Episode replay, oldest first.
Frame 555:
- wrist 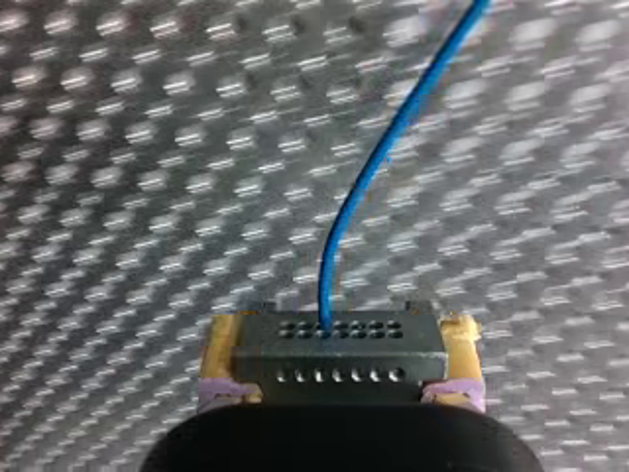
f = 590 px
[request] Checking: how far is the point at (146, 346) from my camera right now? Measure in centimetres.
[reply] 28.9 cm
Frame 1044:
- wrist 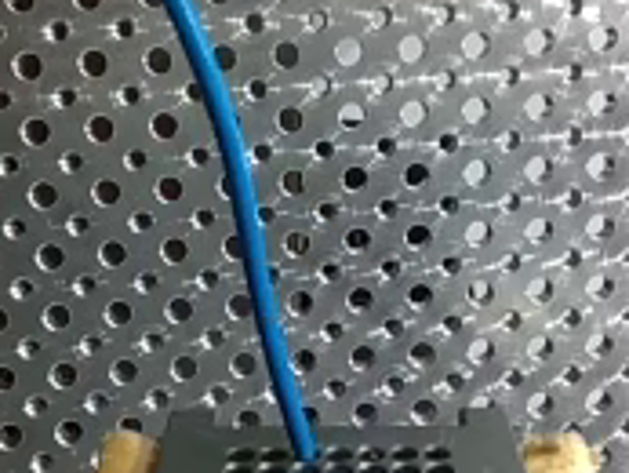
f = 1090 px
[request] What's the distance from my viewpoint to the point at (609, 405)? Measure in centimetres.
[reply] 36.5 cm
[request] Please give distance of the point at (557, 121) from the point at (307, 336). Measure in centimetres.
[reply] 10.5 cm
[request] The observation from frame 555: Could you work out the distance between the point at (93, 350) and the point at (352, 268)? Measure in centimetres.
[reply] 14.3 cm
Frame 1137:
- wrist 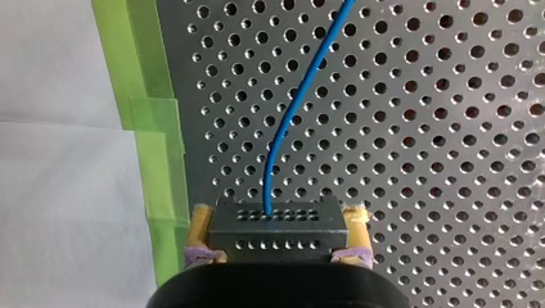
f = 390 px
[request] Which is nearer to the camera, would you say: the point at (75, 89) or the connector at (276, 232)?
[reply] the connector at (276, 232)
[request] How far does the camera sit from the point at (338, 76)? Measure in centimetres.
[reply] 26.7 cm
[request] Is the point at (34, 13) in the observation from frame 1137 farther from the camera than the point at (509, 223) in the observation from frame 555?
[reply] yes
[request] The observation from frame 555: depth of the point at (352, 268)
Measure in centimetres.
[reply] 24.3 cm
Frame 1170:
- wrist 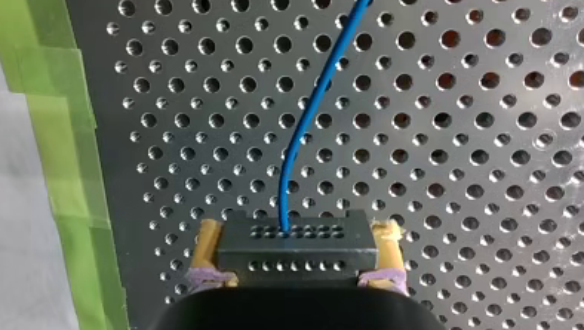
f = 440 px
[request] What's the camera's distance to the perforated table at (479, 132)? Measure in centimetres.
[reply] 22.2 cm
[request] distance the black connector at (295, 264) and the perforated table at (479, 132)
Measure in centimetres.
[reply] 15.9 cm
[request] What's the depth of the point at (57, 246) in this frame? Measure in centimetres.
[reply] 29.6 cm
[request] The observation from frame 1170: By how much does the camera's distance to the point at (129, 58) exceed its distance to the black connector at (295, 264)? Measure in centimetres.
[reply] 13.5 cm
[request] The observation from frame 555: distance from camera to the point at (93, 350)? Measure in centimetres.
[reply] 29.7 cm
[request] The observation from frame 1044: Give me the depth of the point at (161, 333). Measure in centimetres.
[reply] 35.6 cm
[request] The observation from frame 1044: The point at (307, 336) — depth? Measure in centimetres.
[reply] 35.8 cm
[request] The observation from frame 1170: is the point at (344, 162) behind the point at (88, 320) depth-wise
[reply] no
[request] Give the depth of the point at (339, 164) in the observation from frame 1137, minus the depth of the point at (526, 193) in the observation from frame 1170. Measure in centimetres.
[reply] 5.6 cm
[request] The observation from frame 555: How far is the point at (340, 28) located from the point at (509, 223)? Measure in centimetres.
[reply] 9.3 cm
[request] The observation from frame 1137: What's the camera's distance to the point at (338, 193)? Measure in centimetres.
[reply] 29.9 cm
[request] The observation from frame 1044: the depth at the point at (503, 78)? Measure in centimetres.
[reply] 34.8 cm
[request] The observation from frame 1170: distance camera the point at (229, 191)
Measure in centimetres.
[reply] 25.9 cm
